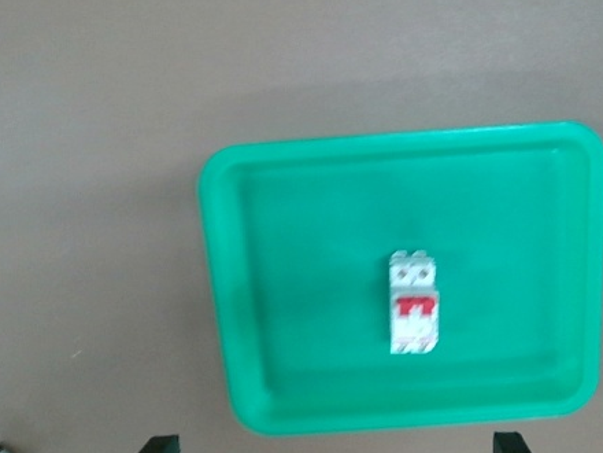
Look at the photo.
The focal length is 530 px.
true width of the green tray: 34 cm.
